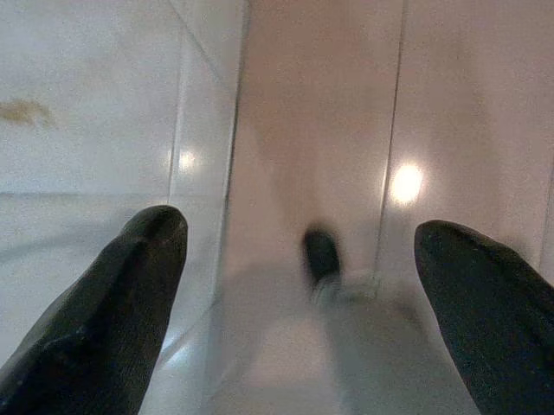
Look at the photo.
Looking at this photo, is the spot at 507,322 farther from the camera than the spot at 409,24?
No.

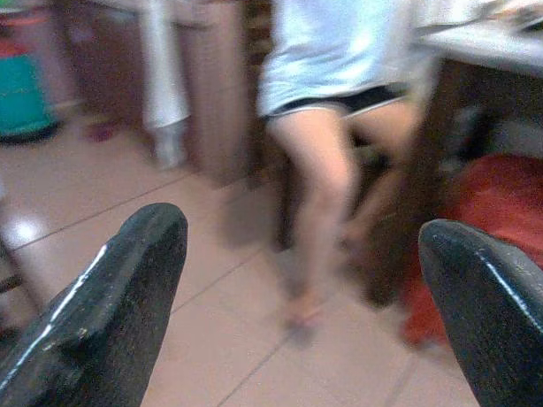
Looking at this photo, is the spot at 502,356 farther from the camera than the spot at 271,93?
No.

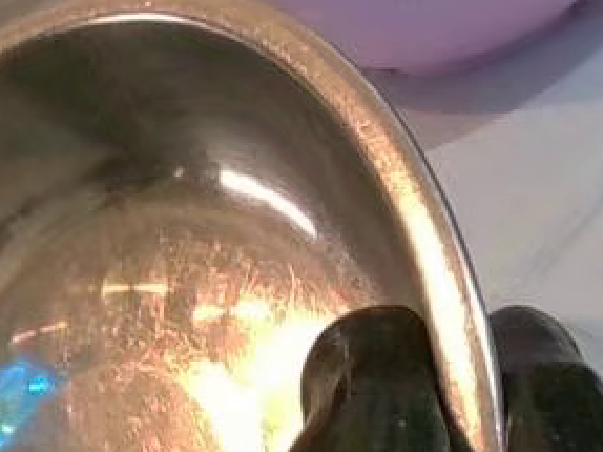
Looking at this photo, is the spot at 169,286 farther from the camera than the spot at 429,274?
Yes.

